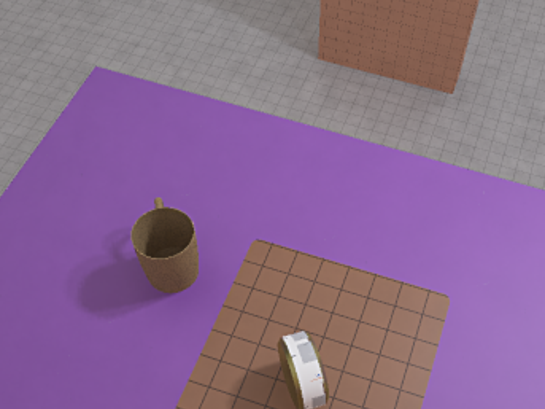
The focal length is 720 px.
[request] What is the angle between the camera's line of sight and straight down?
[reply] Around 37 degrees
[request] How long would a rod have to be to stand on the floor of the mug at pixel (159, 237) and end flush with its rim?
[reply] Around 0.08 metres
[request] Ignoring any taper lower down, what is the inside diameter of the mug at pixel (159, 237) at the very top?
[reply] Around 0.07 metres
